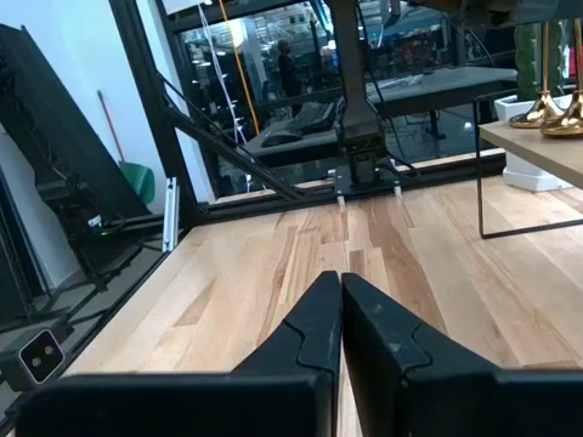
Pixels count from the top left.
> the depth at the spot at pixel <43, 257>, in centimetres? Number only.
278.4
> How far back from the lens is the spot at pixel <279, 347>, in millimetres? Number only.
64
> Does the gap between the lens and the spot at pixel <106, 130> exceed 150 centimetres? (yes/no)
yes
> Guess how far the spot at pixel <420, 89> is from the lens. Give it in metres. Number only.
1.035
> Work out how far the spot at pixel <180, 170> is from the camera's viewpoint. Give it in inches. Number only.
30.7
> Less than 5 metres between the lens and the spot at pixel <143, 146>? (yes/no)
yes
